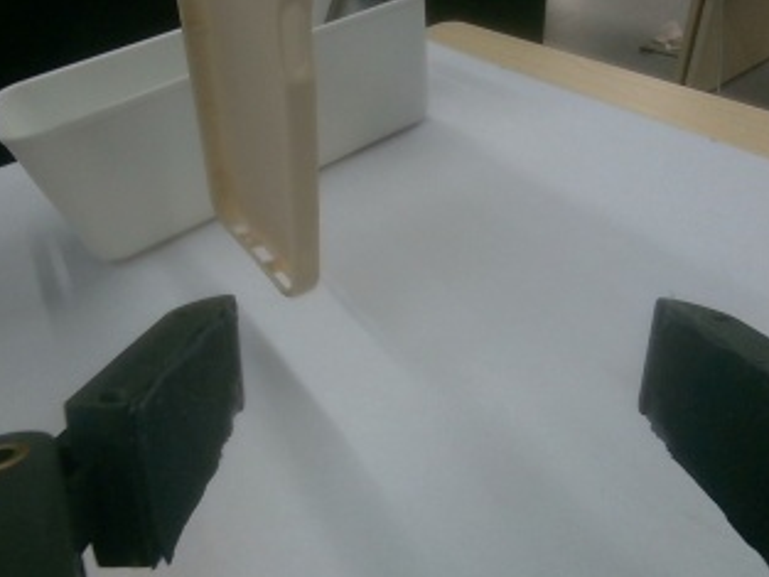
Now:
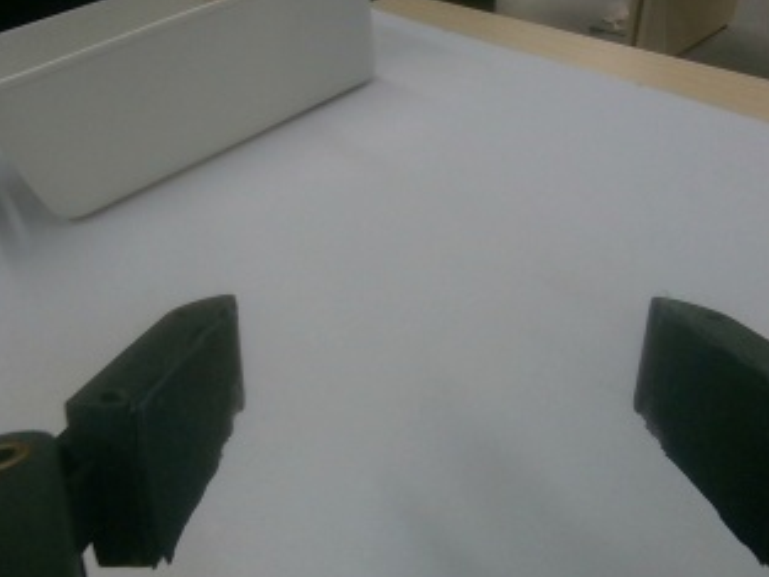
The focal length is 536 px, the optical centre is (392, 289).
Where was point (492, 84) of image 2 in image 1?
[549, 130]
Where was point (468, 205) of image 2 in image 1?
[523, 269]
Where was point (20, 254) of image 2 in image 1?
[60, 297]
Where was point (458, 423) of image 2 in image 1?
[513, 536]
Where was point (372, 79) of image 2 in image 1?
[423, 120]
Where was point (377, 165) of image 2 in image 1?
[426, 218]
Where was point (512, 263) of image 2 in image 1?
[573, 343]
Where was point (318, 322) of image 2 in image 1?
[360, 399]
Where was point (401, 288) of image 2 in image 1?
[451, 364]
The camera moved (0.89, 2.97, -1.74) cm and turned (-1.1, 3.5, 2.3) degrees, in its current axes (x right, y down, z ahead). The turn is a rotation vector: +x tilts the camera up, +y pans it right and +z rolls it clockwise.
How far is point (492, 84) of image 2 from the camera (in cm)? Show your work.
Match in image 1: (549, 130)
Lens distortion: small
With the camera's turn undone = (549, 130) rotated by (1.1, -3.5, -2.3) degrees = (508, 116)
Disparity in y = 116 − 84 = 32 px
Pixels from centre = 116 − 289 = -173 px
Depth = (focal length × move down − pixels from centre × move ahead) / disparity = (536 × 2.97 − (-173) × (-1.74)) / 32 = (1591.92 − 301.02) / 32 = 1290.9 / 32 = 40.3 cm
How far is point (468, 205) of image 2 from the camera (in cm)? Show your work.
Match in image 1: (523, 269)
Lens distortion: small
With the camera's turn undone = (523, 269) rotated by (1.1, -3.5, -2.3) degrees = (488, 254)
Disparity in y = 254 − 205 = 49 px
Pixels from centre = 254 − 289 = -35 px
Depth = (focal length × move down − pixels from centre × move ahead) / disparity = (536 × 2.97 − (-35) × (-1.74)) / 49 = (1591.92 − 60.9) / 49 = 1531.02 / 49 = 31.2 cm
